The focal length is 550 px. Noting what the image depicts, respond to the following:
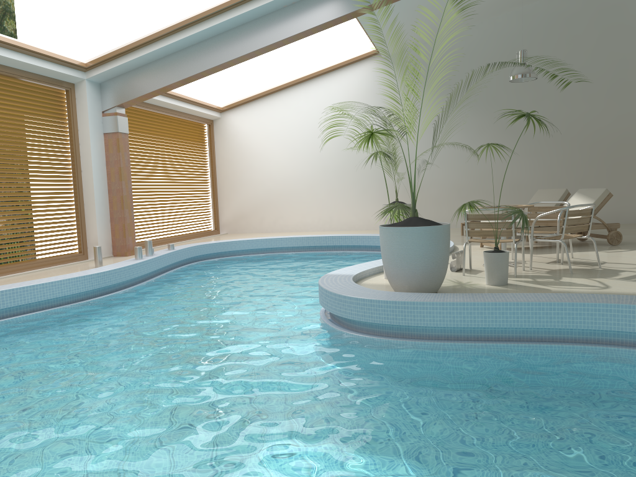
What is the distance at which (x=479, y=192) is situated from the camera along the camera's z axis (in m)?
12.9

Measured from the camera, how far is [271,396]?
3.40m

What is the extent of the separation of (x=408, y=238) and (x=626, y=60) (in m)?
9.92

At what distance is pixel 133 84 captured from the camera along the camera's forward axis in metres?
9.48

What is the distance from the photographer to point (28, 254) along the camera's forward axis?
64.5 feet

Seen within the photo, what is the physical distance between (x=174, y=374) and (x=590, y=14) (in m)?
12.2

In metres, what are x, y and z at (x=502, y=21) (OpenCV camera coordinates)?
(4.18, -4.91, 12.47)

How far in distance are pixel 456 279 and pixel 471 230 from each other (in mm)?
615

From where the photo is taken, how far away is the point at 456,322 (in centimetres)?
435

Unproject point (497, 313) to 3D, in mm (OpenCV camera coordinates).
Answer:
(1397, 581, 4279)

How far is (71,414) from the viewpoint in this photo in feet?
10.7

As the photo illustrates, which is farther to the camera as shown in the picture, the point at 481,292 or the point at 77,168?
the point at 77,168

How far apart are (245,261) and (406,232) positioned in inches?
236

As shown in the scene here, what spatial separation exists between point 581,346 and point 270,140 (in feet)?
36.2

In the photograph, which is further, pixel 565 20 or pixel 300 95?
pixel 300 95

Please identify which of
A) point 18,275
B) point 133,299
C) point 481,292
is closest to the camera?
point 481,292

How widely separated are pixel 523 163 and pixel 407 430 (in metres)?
11.0

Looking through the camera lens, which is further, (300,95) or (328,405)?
(300,95)

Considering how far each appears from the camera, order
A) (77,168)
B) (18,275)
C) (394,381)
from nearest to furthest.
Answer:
(394,381) < (18,275) < (77,168)

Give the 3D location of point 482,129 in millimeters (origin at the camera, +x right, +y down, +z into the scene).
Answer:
(3828, -2531, 12787)

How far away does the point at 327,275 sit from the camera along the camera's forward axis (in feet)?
19.7

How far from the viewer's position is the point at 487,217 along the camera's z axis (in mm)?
5980

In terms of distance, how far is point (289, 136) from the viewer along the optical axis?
14000 mm
